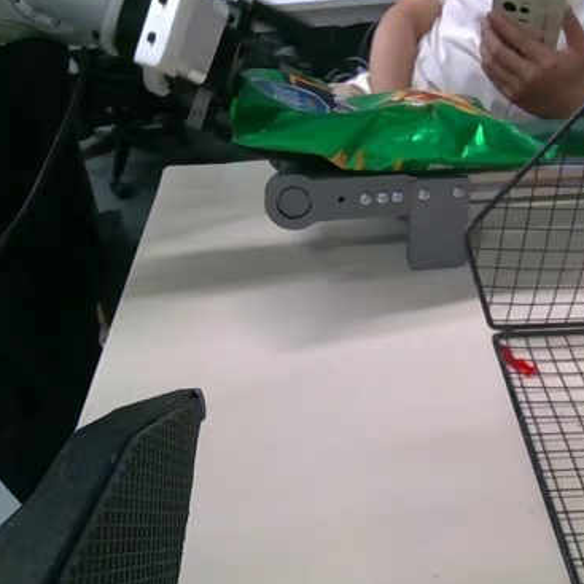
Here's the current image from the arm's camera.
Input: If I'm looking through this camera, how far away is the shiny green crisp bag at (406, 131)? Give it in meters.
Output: 0.389 meters
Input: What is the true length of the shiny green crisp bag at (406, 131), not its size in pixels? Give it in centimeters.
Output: 19.5 centimeters
